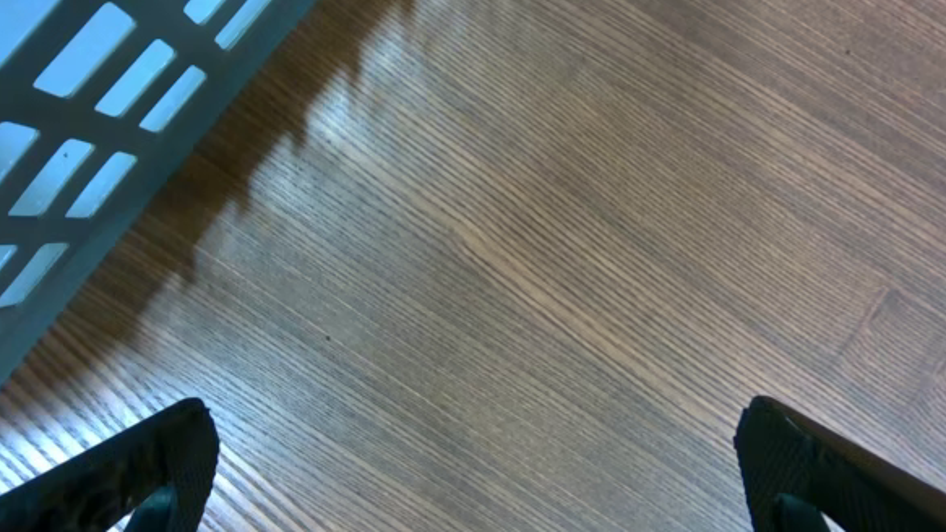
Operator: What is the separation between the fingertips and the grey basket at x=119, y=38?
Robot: 14 cm
